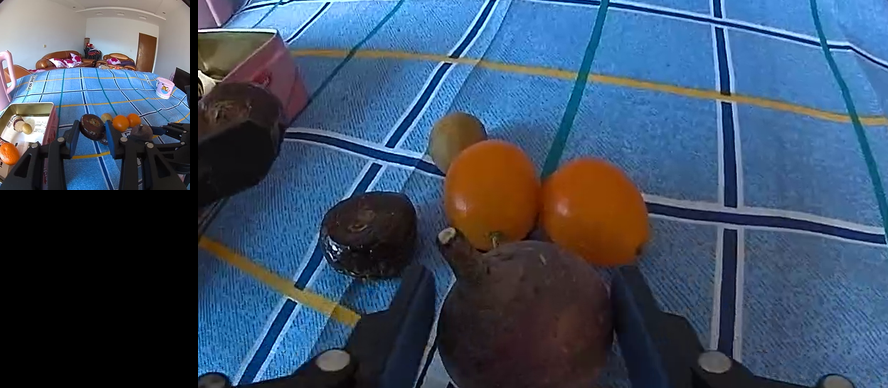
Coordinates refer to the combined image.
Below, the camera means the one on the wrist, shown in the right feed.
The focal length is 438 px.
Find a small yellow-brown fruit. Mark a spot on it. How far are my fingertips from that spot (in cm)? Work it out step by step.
Where the fingertips would meet: pixel (524, 283), depth ≈ 12.9 cm
Small yellow-brown fruit: pixel (456, 135), depth ≈ 17.6 cm
Forward = object depth - fingertip depth = 17.6 - 12.9 = 4.7 cm
Right of the fingertips ≈ -2.7 cm
Down from the fingertips ≈ -4.7 cm
Total distance = sqrt(forward^2 + right^2 + down^2) = sqrt(4.7^2 + (-2.7)^2 + (-4.7)^2) = 7.2 cm
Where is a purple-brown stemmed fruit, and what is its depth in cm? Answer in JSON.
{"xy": [526, 332], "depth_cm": 9.1}
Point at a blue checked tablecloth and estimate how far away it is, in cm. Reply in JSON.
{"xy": [764, 43], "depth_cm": 23.9}
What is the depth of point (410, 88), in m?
0.238
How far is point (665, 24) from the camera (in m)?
0.258
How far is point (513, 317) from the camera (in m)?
0.092
